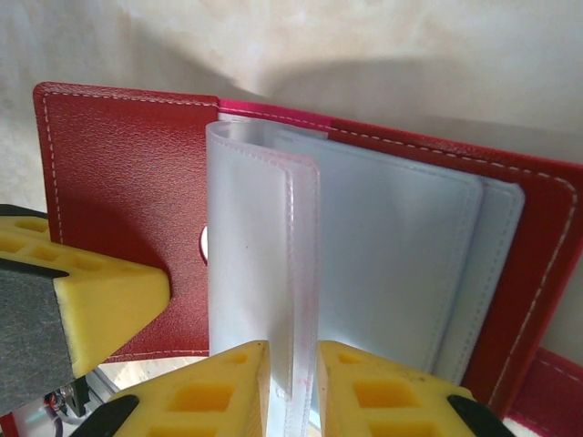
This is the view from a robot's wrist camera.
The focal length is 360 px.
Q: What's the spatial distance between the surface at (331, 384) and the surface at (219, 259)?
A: About 5.8 cm apart.
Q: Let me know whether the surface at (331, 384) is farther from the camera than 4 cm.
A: Yes.
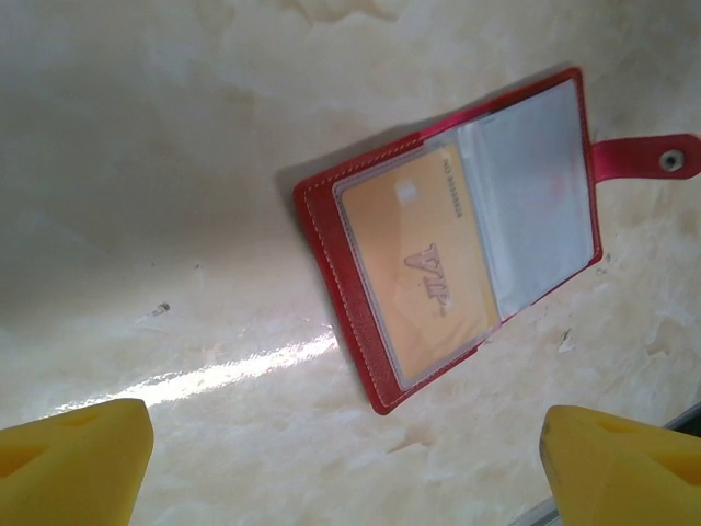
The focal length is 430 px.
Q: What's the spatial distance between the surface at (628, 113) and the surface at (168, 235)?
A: About 24.6 cm apart.
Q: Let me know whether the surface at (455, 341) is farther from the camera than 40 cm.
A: No.
